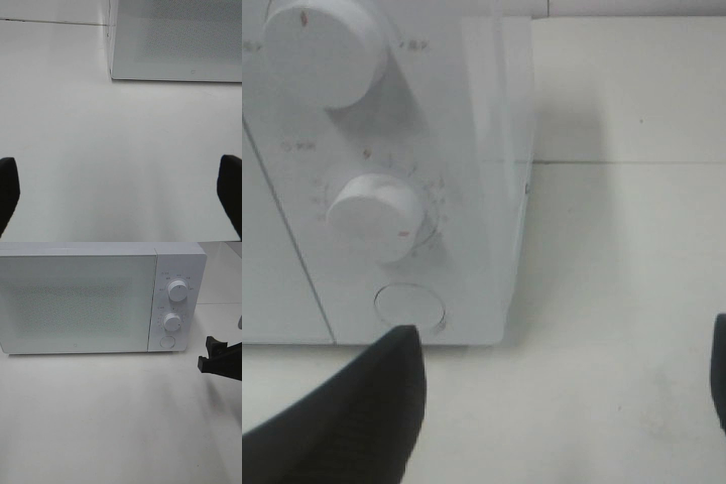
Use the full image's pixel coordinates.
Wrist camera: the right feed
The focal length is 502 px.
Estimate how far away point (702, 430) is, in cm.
25.5
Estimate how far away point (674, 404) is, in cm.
26.8
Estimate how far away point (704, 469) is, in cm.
23.8
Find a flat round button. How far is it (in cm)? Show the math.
Location: (408, 305)
Edges: (374, 299), (445, 312)
Span in the image = √((445 - 374)² + (312 - 299)²) = 72 px
Physical span ≈ 3.6 cm
Depth = focal length · physical span / span in the image = 502 · 3.6 / 72 = 25.1 cm
